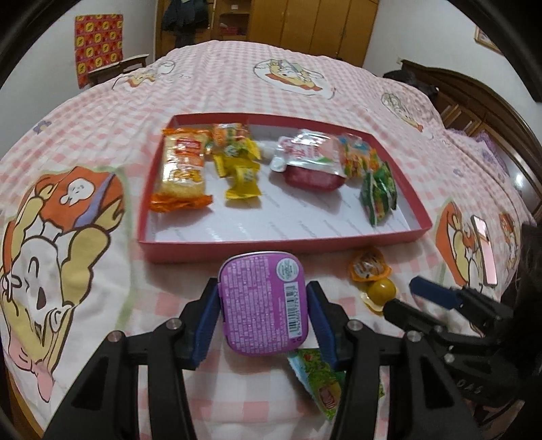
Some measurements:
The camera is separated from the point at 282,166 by 196 mm.
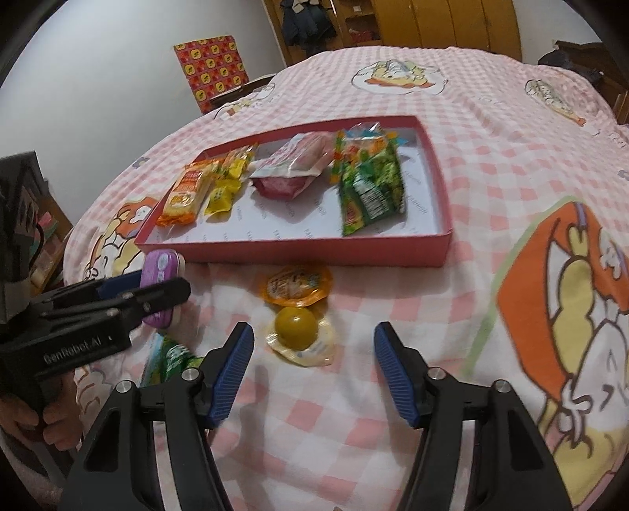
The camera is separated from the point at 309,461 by 92 mm.
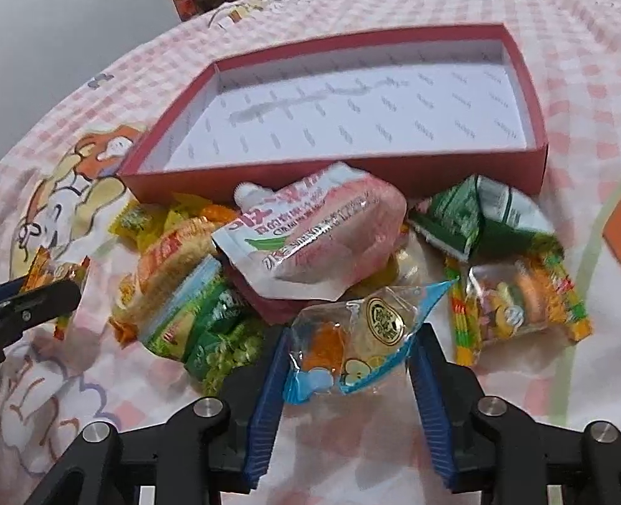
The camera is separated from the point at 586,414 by 108 mm.
